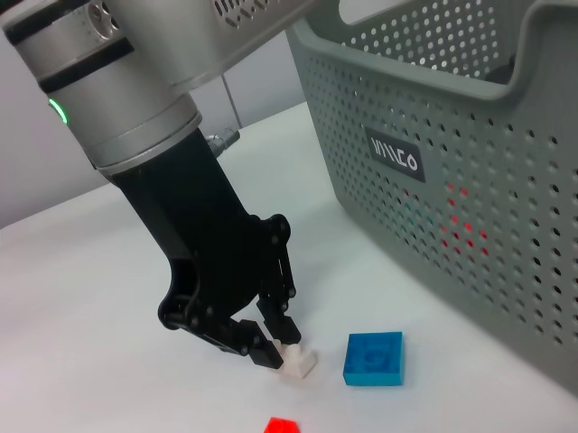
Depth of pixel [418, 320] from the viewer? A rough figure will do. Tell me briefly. The range from the camera to pixel [418, 320] is 33 cm.
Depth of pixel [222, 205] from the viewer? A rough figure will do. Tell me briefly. The range from the camera to pixel [222, 205] is 27 cm.
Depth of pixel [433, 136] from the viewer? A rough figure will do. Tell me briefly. The range from the camera to pixel [433, 136] is 26 cm.
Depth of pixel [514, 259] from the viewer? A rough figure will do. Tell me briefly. The range from the camera to pixel [514, 259] is 25 cm.
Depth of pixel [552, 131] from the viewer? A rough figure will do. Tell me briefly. The range from the camera to pixel [552, 131] is 19 cm.
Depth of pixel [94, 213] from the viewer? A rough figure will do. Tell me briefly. The range from the camera to pixel [94, 213] is 60 cm.
